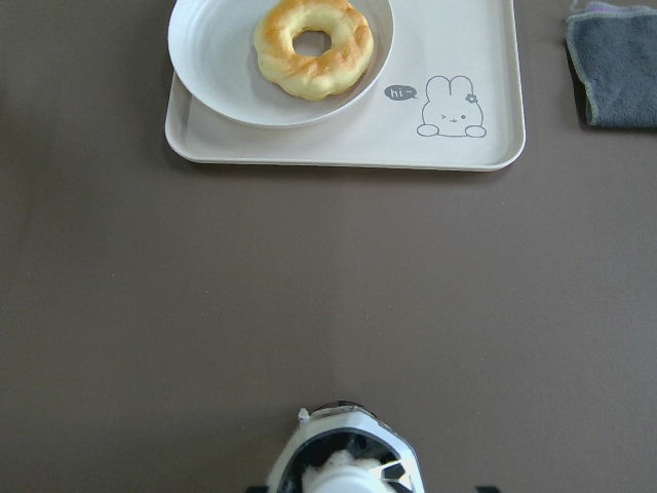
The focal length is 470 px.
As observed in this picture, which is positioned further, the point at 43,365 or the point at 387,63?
the point at 387,63

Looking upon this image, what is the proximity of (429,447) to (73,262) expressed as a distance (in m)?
0.312

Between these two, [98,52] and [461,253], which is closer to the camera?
[461,253]

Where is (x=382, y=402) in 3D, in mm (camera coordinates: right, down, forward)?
(39, 116, 349)

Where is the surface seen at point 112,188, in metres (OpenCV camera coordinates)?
(-0.185, -0.048, 0.403)

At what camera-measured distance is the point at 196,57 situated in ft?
1.417

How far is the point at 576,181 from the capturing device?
0.400 meters

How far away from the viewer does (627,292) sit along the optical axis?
371mm

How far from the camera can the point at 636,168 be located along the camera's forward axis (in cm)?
40.2

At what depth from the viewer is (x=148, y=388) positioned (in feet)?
1.162

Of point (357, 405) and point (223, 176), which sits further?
point (223, 176)

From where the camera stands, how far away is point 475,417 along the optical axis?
0.345 meters

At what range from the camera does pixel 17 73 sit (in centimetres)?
44.0

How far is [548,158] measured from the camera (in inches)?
15.99

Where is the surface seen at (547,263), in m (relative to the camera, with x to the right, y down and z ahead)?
(0.174, 0.015, 0.379)

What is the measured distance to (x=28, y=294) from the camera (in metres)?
0.377

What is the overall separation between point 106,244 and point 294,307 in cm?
16.4

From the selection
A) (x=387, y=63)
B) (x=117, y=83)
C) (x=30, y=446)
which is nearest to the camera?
(x=30, y=446)

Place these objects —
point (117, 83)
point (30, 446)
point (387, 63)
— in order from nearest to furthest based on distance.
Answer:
1. point (30, 446)
2. point (387, 63)
3. point (117, 83)

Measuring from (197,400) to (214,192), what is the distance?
0.167m

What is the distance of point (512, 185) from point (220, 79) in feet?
0.897

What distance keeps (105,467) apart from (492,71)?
0.452 meters

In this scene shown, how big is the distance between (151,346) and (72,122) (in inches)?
8.55
